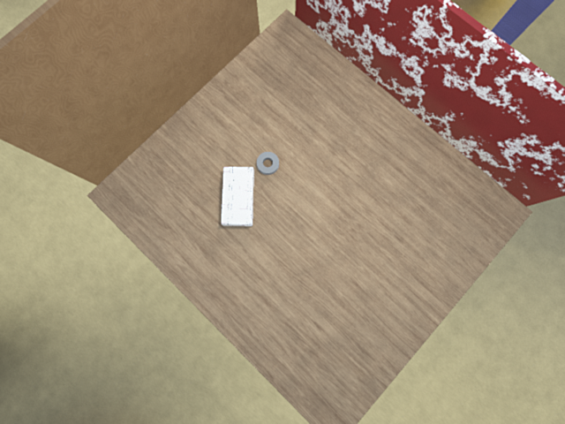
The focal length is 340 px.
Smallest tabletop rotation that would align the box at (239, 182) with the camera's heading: 2°
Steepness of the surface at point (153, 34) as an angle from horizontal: 90°
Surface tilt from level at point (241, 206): 0°
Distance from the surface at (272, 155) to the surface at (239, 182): 135 millimetres
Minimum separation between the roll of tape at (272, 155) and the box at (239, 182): 14 millimetres
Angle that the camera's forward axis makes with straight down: 10°
